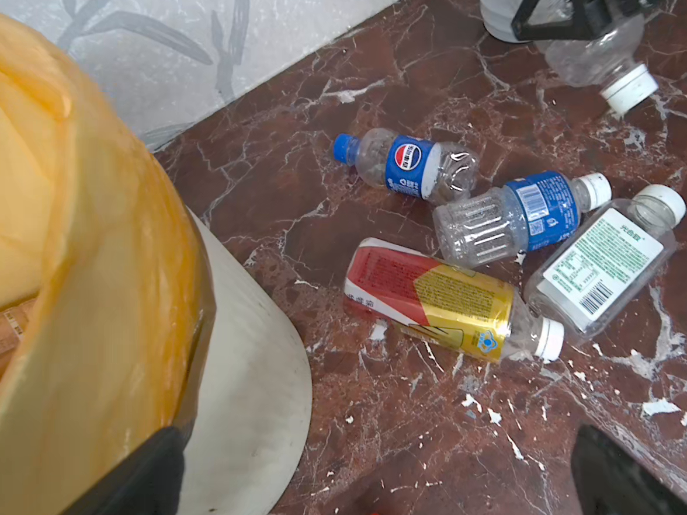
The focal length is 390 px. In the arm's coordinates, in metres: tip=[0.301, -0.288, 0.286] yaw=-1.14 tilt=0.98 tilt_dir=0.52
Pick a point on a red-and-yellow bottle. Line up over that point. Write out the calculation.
Red-and-yellow bottle: at (436, 296)
Going straight down, the gripper lands at: (417, 458)
Gap right in the picture ≈ 0.026 m
Gap up in the picture ≈ 0.109 m
Picture right, in the arm's axes = (cos(yaw), sin(yaw)) = (cos(-1.14), sin(-1.14)) = (0.418, -0.909)
Picture up, in the arm's axes = (-sin(yaw), cos(yaw)) = (0.909, 0.418)
Move = gap right × picture right + gap up × picture up = 0.026 × (0.418, -0.909) + 0.109 × (0.909, 0.418) = (0.110, 0.022) m
New position = tip + move = (0.301, -0.288) + (0.110, 0.022) = (0.411, -0.266) m
Distance to move = √(0.110² + 0.022²) = 0.112 m
Lined up already (within 0.02 m)? 0.112 ≥ 0.02, so no
